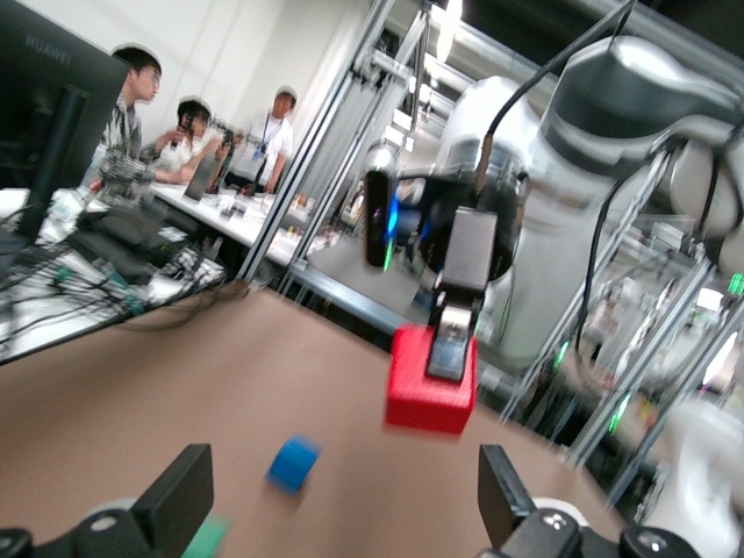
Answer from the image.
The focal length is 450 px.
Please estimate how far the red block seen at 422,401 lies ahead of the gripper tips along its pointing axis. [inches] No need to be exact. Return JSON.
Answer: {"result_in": 6}
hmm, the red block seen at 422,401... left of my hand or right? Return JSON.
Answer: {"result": "right"}
